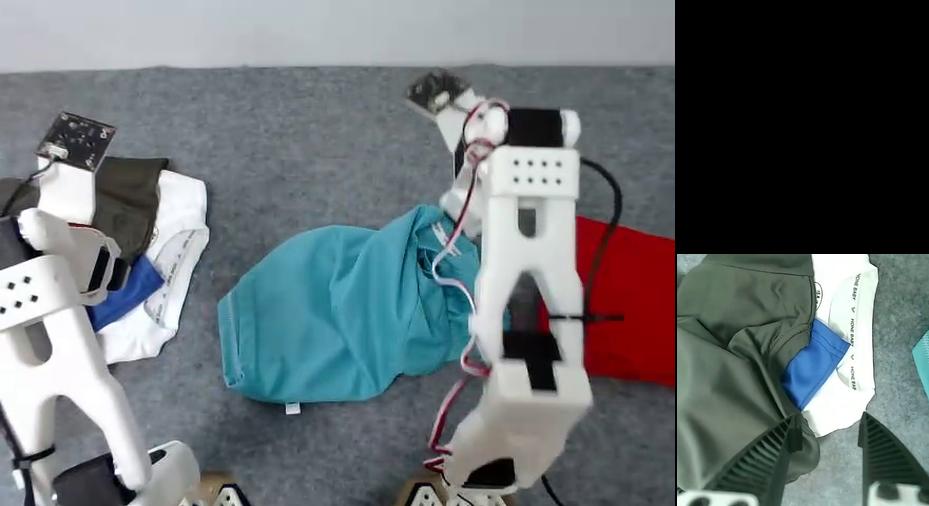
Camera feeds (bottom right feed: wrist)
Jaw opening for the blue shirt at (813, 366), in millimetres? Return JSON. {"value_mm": 42}
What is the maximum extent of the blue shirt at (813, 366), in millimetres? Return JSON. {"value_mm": 80}
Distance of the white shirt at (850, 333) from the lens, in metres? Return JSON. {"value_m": 0.24}
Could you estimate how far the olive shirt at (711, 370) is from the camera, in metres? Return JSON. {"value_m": 0.21}
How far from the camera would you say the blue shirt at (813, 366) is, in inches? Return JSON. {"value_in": 10}
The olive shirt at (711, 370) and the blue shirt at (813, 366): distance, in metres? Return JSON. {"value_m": 0.10}
